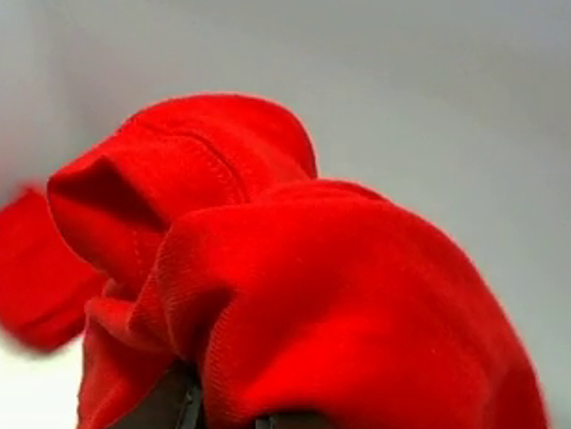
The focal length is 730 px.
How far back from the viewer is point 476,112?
1.840 feet

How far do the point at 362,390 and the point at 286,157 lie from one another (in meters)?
0.063

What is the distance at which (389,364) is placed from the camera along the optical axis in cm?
10.9

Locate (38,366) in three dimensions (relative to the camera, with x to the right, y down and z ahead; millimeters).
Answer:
(-286, 176, 828)

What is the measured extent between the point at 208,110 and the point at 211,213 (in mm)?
45

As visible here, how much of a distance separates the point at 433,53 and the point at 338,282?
47.5 centimetres

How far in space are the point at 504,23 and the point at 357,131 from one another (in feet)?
0.638

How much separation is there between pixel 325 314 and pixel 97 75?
90.6 centimetres

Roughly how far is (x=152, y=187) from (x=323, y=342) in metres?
0.048

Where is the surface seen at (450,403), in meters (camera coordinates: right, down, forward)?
(0.026, 0.029, 0.112)

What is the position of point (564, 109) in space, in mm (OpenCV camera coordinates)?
(189, -71, 505)

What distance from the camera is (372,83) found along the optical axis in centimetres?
62.3

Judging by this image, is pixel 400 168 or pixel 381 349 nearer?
pixel 381 349

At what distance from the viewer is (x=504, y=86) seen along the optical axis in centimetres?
52.9

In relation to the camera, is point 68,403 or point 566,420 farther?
point 68,403

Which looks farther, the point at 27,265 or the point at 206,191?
the point at 27,265

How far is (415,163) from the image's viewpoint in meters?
0.640

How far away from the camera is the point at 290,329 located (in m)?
0.108

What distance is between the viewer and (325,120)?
691mm

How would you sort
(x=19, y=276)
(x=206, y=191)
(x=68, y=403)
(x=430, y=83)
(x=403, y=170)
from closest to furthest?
(x=206, y=191) < (x=430, y=83) < (x=403, y=170) < (x=68, y=403) < (x=19, y=276)

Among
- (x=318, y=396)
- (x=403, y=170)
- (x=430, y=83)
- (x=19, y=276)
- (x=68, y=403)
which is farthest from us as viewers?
(x=19, y=276)

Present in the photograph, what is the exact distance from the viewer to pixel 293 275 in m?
0.110

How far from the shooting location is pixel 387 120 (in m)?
0.634
